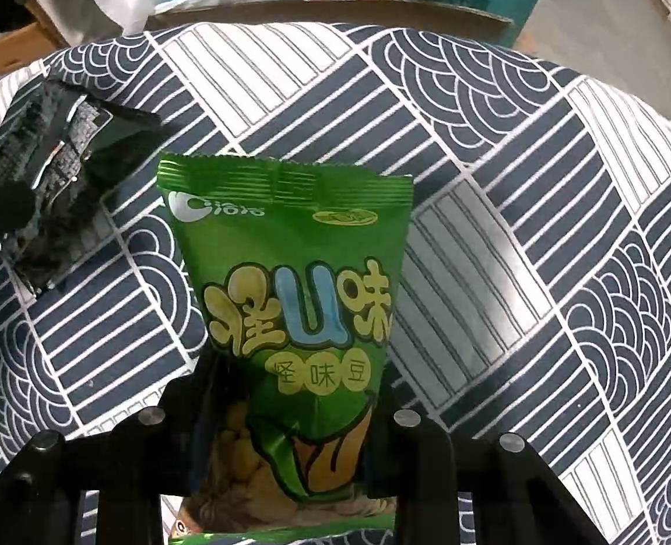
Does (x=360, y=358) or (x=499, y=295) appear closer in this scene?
(x=360, y=358)

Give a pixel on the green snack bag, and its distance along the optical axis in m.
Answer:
(293, 326), 0.087 m

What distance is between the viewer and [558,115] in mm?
136

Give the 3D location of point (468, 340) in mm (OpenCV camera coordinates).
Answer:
(56, 28, 141)

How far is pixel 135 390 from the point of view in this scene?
5.46 inches

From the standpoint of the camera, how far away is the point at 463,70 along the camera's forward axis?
0.455 ft

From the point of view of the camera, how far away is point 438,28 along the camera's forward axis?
264mm

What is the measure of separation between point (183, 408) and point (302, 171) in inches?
2.63

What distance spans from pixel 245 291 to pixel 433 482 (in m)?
0.06

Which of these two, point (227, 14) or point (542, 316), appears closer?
point (542, 316)

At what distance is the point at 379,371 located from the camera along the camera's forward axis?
91 mm

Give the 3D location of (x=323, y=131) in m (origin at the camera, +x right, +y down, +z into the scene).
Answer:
(-0.004, -0.062, 0.150)

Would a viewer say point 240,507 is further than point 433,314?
No

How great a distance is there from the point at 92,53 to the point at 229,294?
194 millimetres

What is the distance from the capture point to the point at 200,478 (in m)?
0.07

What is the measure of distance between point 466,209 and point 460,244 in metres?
0.01

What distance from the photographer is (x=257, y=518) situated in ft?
0.27

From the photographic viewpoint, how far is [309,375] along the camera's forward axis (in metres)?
0.09
